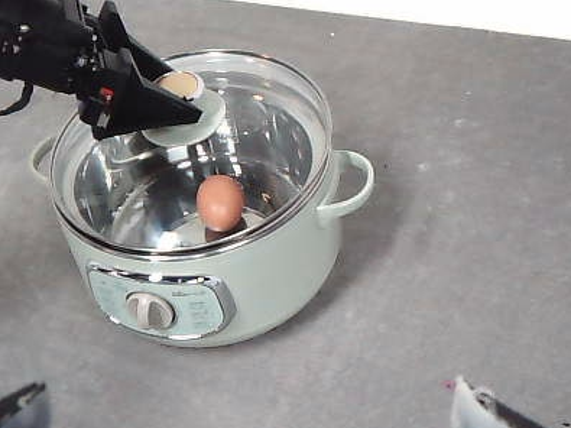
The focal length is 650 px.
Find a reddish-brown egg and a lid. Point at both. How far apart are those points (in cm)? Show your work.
Reddish-brown egg: at (220, 203), depth ≈ 58.4 cm
Lid: at (275, 109), depth ≈ 58.5 cm
Offset in the image plane ≈ 9.8 cm
Depth offset = 58.5 − 58.4 = 0.1 cm
Total distance = √(offset in the image plane² + depth offset²) = √(9.8² + 0.1²) = 9.8 cm
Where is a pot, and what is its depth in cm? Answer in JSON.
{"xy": [268, 292], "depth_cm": 52.2}
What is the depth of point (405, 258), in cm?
62.0
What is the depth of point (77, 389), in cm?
57.0
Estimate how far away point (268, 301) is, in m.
0.529
